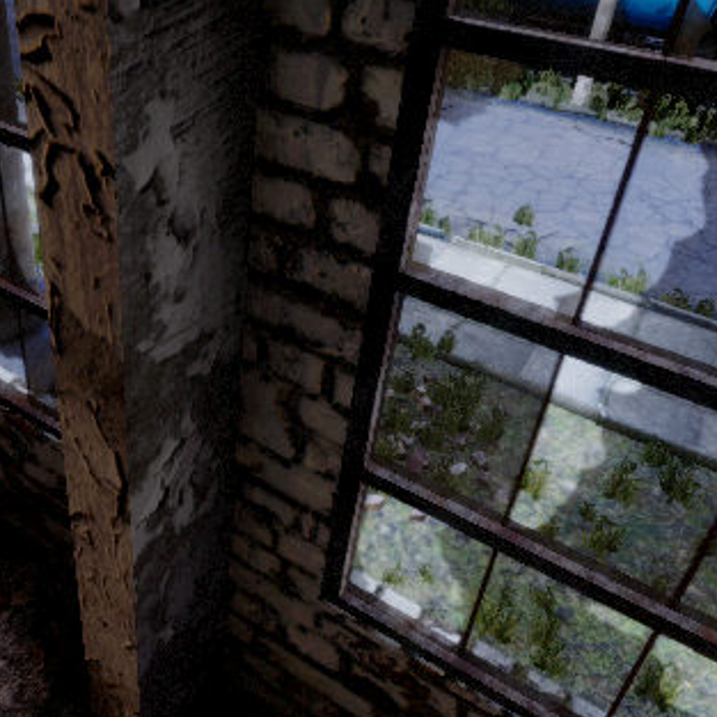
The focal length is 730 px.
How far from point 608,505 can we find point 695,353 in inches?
139

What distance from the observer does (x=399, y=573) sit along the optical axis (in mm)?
6642

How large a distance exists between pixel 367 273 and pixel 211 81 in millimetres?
967

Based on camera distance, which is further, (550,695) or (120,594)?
(550,695)

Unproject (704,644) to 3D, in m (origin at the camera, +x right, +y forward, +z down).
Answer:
(1.32, 3.12, 1.09)

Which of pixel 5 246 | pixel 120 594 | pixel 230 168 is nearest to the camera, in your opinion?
pixel 230 168

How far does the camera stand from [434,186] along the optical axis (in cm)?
1380

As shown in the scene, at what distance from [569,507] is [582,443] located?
1.05m

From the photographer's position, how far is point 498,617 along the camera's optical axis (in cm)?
617

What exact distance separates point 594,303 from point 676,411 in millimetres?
2331

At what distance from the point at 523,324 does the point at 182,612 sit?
100 inches

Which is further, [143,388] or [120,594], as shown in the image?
[120,594]

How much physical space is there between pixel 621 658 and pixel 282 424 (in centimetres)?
418

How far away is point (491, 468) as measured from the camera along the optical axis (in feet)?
25.8

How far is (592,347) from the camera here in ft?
8.87

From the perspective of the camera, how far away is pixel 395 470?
3570 mm

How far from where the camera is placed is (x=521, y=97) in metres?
19.1

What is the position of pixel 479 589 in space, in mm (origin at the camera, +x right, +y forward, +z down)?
(1001, 6650, 1947)

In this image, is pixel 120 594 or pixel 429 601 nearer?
pixel 120 594

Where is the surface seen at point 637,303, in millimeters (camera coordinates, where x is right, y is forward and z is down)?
(3975, 11031, -853)

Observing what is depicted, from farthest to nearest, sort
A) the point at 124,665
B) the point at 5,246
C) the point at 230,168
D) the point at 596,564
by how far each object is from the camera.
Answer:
the point at 5,246 > the point at 124,665 > the point at 596,564 > the point at 230,168

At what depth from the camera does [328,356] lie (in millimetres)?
3279

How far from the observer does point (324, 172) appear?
2824 mm
